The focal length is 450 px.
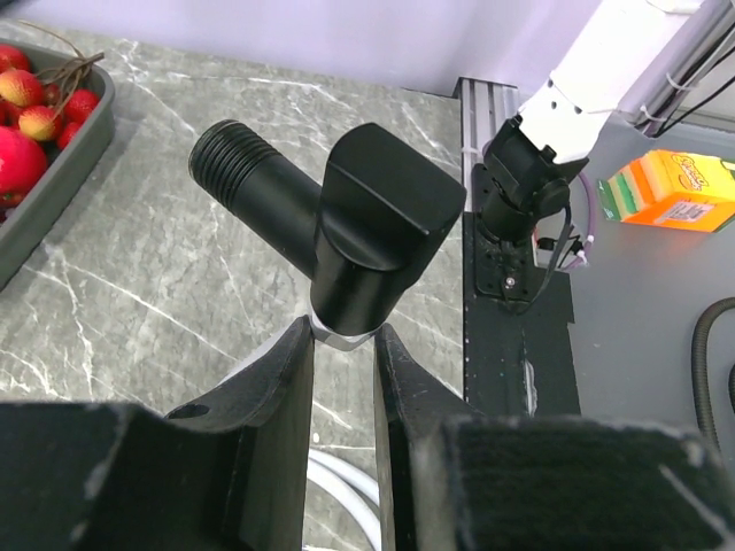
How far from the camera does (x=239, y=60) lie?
659 mm

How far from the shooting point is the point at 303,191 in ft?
0.351

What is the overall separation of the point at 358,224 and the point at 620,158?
697mm

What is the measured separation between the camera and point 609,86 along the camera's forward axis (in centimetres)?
35.7

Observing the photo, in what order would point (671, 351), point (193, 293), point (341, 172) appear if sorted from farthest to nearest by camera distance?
point (671, 351) → point (193, 293) → point (341, 172)

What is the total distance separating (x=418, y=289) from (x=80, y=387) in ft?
1.098

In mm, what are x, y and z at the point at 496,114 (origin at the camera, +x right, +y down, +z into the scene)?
(195, -245, 667)

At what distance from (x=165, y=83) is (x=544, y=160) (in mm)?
508

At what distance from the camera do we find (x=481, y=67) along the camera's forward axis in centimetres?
68.8

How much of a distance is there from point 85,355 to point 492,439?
463 millimetres

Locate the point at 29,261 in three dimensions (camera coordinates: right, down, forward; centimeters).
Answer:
(-34.0, -1.7, 44.8)

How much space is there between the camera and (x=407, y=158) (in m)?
0.078

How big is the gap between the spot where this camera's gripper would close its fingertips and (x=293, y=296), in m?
0.325

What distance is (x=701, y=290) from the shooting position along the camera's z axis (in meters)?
0.539

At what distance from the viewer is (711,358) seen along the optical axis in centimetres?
48.9

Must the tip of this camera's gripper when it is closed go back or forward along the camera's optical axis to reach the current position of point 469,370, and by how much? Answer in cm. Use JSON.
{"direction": "forward", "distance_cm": 29.8}

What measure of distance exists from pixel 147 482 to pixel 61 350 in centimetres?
46.2

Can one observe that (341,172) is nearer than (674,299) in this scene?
Yes

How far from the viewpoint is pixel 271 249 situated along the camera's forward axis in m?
0.494

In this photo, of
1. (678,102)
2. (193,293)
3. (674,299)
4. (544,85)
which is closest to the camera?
(544,85)

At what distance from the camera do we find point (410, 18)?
632 millimetres

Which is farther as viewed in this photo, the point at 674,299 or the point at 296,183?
the point at 674,299

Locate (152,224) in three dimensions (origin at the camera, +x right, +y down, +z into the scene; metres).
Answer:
(-0.234, -0.059, 0.490)

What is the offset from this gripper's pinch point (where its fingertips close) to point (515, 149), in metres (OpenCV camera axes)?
(0.148, -0.141, 0.279)

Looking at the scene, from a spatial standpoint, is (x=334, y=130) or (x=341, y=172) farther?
(x=334, y=130)

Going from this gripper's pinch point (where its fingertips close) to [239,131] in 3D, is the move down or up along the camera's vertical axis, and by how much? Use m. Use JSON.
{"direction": "up", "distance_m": 0.054}

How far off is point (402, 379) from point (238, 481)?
5.9cm
